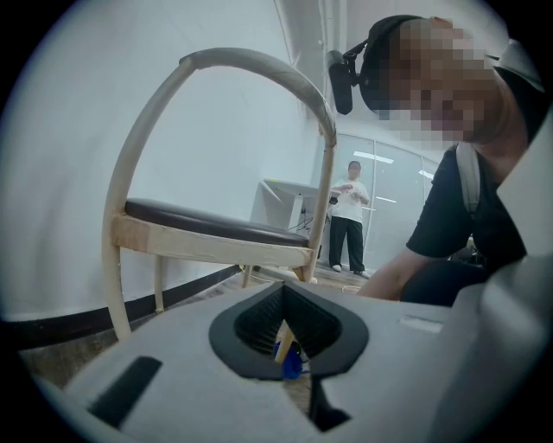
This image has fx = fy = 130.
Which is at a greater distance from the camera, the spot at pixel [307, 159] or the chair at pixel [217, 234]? The spot at pixel [307, 159].
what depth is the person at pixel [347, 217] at 1630 millimeters.
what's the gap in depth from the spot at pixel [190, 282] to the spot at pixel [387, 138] 1248 millimeters.
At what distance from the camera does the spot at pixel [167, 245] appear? 124 millimeters.
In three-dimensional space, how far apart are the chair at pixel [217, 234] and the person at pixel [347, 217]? 1782 millimeters.
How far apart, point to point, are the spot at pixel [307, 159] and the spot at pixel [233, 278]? 2111 millimeters.
